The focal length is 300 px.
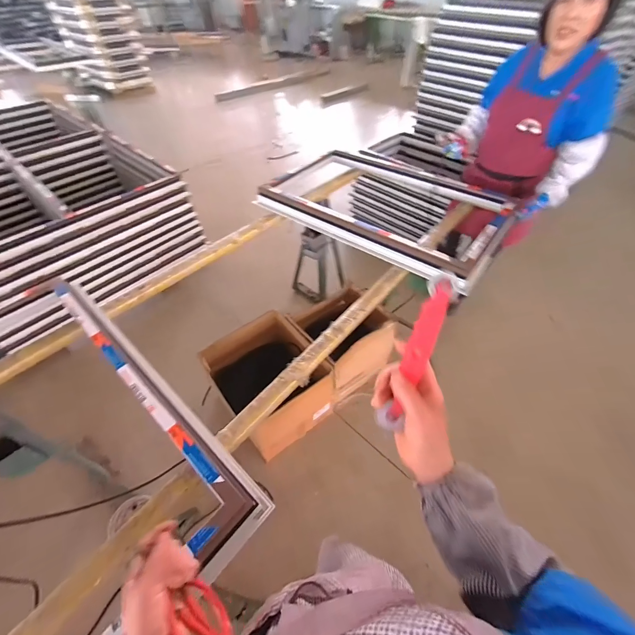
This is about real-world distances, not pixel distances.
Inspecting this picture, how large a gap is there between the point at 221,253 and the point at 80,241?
1.206 meters

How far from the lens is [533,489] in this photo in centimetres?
130.6

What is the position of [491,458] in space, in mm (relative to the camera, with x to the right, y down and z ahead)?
(843, 684, 1456)

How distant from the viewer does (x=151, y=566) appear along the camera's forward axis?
1.139ft

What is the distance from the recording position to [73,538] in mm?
1237

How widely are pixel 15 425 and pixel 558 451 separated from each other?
81.32 inches

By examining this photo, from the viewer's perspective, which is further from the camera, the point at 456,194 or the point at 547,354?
the point at 456,194

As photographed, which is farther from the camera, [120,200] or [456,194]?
[120,200]

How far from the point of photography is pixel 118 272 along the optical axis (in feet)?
6.456

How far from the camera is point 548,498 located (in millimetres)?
1264

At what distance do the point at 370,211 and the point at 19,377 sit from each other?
2682mm

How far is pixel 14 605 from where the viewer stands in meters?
0.957

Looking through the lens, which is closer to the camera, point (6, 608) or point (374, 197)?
point (6, 608)

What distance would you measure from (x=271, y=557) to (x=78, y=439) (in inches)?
55.32

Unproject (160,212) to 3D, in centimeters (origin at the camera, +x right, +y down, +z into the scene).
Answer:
(-106.0, -70.6, 203.0)

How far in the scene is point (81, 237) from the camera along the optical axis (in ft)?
5.998

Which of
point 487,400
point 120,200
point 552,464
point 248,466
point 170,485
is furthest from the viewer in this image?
point 120,200

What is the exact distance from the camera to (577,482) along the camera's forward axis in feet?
4.014

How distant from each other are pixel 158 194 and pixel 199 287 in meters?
0.845

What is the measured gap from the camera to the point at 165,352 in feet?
7.950

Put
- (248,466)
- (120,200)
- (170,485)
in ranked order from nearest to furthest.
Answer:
1. (170,485)
2. (248,466)
3. (120,200)

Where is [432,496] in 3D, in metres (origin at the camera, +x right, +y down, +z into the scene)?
(0.131, 0.203, 0.343)

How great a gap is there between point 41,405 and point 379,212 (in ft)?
8.693
